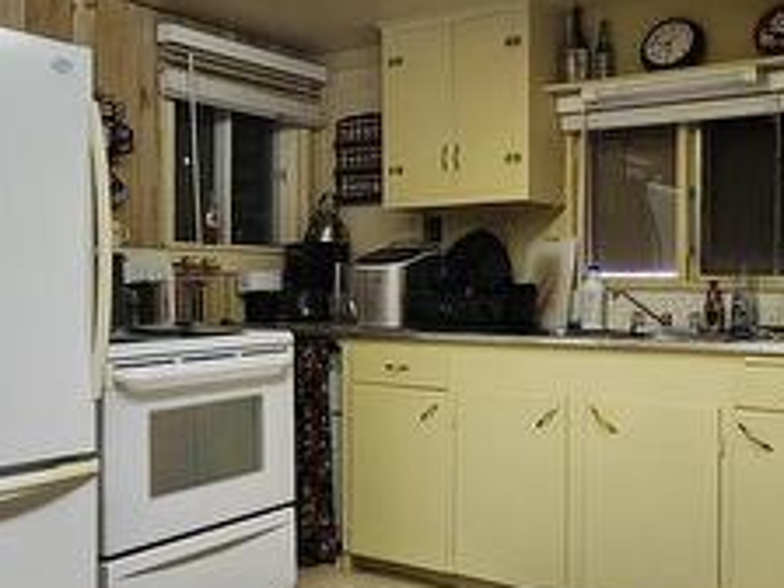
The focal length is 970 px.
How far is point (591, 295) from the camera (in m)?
3.749
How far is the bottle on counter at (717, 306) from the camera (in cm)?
345.0
